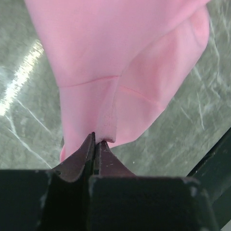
Query: Please report the distance between the lens and the spot at (55, 116). Give it in centimetres. Format: JSON
Result: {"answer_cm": 19.6}
Query: From the camera, how far is the pink shirt at (96, 48)? Give it in centimetres. Format: JSON
Result: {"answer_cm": 17.6}
Query: Let me know whether the spot at (149, 35) is farther from the camera than 8.8 cm. Format: JSON
Result: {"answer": true}
Query: is the spot at (4, 220) nearer to camera compared to the spot at (65, 74)
Format: JSON
Result: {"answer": true}
